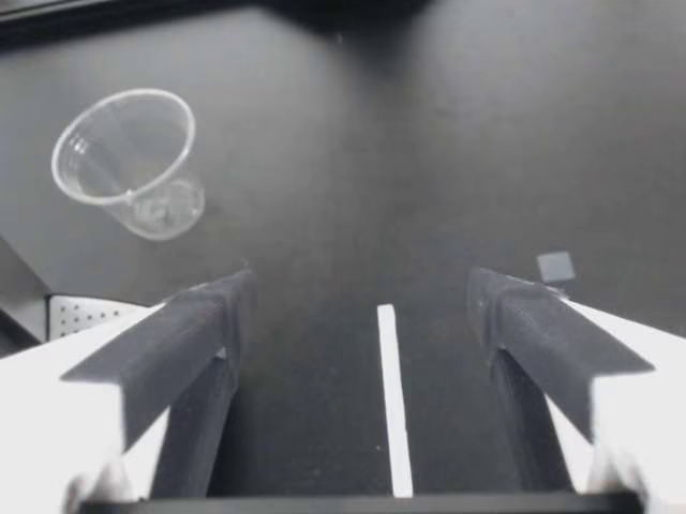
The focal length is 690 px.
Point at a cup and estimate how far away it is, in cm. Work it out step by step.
Pixel: (129, 162)
Edge pixels: (117, 93), (134, 233)
Size in pixels = sqrt((134 - 117)^2 + (233 - 93)^2) = 141 px
True size: about 9.2 cm
Depth = focal length * true size / size in pixels = 690 * 9.2 / 141 = 45.0 cm
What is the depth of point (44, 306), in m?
0.41
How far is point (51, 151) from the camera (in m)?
0.52
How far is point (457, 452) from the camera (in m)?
0.36
